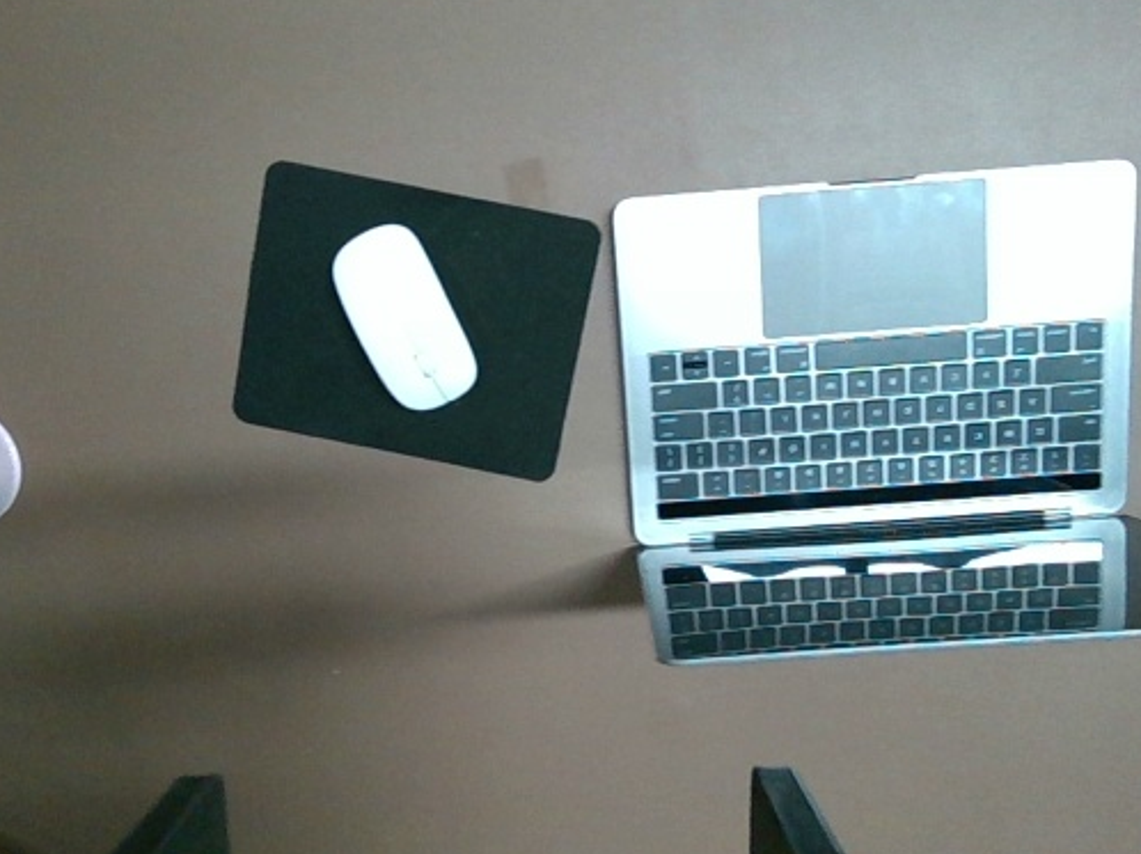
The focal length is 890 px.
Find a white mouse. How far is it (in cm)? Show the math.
Position in the image: (402, 319)
Opposite edges: (361, 234), (446, 404)
Size in pixels = sqrt((446 - 361)^2 + (404 - 234)^2) = 190 px
True size ≈ 11.1 cm
Distance from the camera = focal length * true size / size in pixels = 890 * 11.1 / 190 = 52.0 cm
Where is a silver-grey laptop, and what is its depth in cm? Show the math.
Position in the image: (867, 360)
Opposite edges: (624, 376), (1127, 339)
Size in pixels = sqrt((1127 - 624)^2 + (376 - 339)^2) = 504 px
True size ≈ 30.0 cm
Distance from the camera = focal length * true size / size in pixels = 890 * 30.0 / 504 = 53.0 cm
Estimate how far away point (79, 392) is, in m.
0.56
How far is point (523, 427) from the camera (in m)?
0.55
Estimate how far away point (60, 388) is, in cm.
55.7
